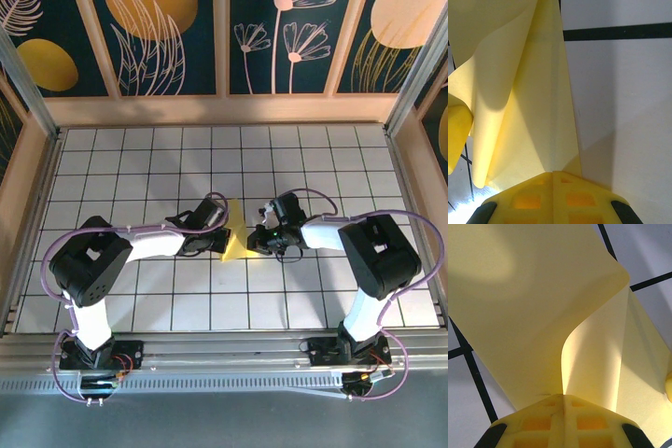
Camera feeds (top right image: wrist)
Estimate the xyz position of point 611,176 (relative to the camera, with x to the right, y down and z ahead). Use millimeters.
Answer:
(20, 26, 74)

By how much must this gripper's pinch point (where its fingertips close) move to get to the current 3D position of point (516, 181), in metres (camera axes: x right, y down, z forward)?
(-0.024, 0.010, 0.025)

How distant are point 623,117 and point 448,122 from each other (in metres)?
0.091

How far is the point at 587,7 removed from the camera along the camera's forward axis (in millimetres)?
64

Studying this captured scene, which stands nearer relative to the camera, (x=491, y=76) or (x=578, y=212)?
(x=578, y=212)

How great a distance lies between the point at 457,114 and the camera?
10.5 cm

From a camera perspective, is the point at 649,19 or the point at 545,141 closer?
the point at 649,19

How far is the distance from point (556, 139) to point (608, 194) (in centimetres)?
3.3

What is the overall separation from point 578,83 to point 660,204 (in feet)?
0.169

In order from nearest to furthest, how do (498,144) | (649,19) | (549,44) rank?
1. (649,19)
2. (549,44)
3. (498,144)

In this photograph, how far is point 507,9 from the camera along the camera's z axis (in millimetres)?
88

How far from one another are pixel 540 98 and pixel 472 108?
52 millimetres

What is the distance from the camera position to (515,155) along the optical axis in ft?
0.364

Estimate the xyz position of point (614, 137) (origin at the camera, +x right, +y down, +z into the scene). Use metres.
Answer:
(0.020, 0.010, 0.069)

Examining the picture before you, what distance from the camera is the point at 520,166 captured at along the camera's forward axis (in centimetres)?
11.1

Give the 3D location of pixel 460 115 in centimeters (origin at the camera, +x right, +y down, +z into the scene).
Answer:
(-6.0, 0.2, 10.8)

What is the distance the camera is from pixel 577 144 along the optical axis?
0.264ft

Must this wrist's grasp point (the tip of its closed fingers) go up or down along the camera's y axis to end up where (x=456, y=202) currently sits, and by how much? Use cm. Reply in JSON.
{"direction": "down", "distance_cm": 7.6}

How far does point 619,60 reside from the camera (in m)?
0.062

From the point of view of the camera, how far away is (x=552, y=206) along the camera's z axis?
60 millimetres

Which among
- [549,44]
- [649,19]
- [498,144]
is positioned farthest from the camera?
[498,144]

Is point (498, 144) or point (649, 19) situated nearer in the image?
point (649, 19)

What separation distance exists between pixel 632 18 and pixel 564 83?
3.3 cm

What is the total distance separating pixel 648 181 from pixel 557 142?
40 mm

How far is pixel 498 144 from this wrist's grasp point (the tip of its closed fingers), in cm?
4.9

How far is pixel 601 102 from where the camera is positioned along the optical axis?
0.069 metres

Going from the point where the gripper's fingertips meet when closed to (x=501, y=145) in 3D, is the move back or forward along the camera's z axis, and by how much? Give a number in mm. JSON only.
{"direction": "forward", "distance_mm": 26}
